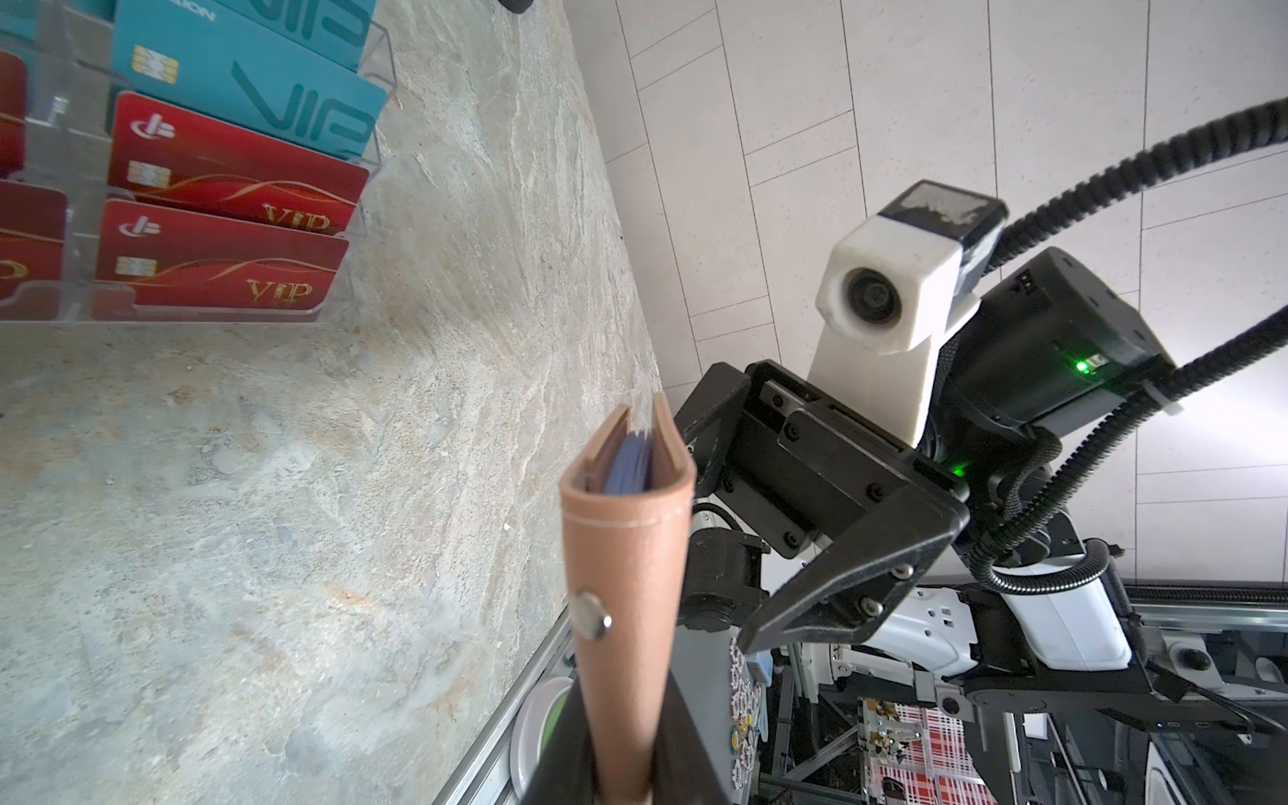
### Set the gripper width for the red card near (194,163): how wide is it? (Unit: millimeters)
approximately 37 millimeters

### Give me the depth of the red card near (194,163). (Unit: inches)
approximately 6.7 inches

